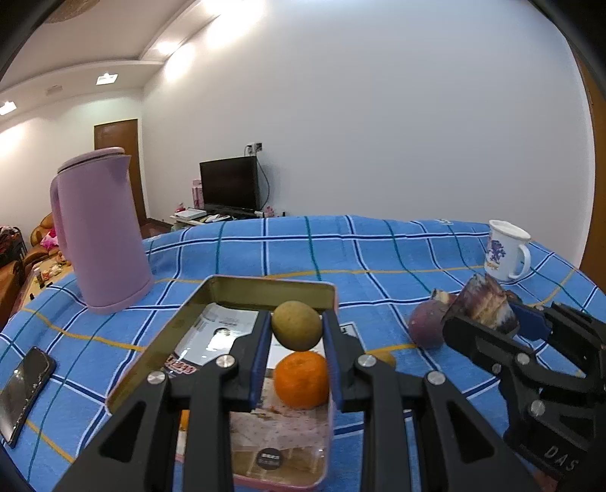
1. If the image were rotated 90 degrees clockwise, would the purple jug be above or below the round tan fruit @ column 295, row 323?
above
2. If the arm is centered on the purple jug and needs to be centered on the round tan fruit @ column 295, row 323, does it move left or right in the camera view?
right
3. In a camera frame with z pointing forward, is the z-offset from the purple jug to the orange @ column 302, row 374 negative or positive?
negative
4. If rows were numbered upward starting from the bottom edge, which of the orange @ column 302, row 374 or the purple jug would be in a lower-numbered row?
the orange
